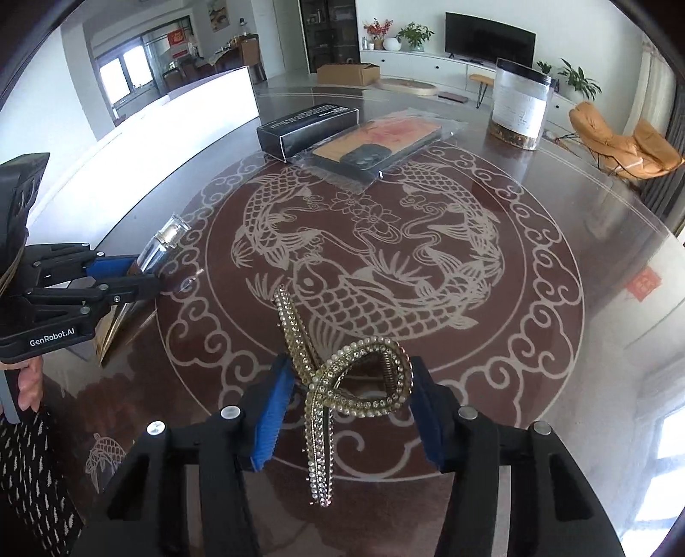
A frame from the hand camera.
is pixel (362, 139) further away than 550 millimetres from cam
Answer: No.
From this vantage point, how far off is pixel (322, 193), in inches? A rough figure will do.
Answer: About 8 inches.
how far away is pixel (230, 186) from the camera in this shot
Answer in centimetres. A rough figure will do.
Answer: About 23 centimetres.
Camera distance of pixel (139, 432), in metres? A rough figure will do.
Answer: About 0.11 metres.
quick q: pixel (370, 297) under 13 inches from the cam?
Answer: Yes.
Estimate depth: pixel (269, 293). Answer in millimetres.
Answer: About 159 millimetres.
